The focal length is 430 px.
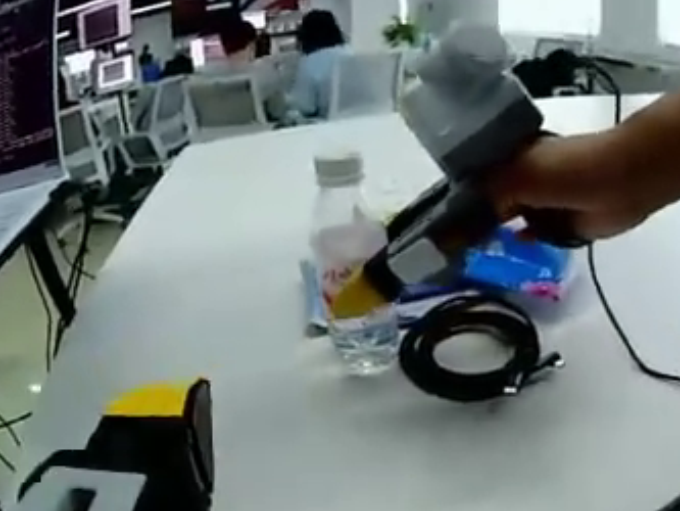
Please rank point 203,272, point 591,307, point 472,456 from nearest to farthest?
point 472,456, point 591,307, point 203,272

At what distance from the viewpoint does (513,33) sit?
12.796ft

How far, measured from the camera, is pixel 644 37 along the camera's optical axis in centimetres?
221.7

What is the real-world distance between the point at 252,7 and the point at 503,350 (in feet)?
21.778

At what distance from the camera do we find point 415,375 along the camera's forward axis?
33.0 centimetres

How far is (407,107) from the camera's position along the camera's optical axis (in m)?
0.233

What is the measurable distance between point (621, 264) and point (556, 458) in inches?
10.63

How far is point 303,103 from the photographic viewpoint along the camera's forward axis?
2.199 meters

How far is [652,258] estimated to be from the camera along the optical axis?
1.313ft

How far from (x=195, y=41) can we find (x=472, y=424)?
351.6 cm

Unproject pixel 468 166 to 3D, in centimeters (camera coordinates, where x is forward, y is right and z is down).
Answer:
(22.5, 7.0, -4.8)

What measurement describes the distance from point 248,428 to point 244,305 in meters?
0.168

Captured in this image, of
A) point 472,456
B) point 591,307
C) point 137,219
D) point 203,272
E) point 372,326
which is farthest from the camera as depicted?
point 137,219

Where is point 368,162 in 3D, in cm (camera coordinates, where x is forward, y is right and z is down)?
(82.9, 5.4, -18.0)

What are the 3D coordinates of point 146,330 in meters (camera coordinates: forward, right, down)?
(0.437, -0.215, 0.084)

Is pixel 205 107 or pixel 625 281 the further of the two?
pixel 205 107

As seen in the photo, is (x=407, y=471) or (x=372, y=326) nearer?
(x=407, y=471)

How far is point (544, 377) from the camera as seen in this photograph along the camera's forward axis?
11.93 inches

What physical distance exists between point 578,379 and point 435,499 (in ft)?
0.487

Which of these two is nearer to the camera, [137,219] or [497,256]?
[497,256]

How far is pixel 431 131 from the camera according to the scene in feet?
0.743

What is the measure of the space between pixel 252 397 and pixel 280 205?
39.9 centimetres

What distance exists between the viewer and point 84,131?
223.5 cm
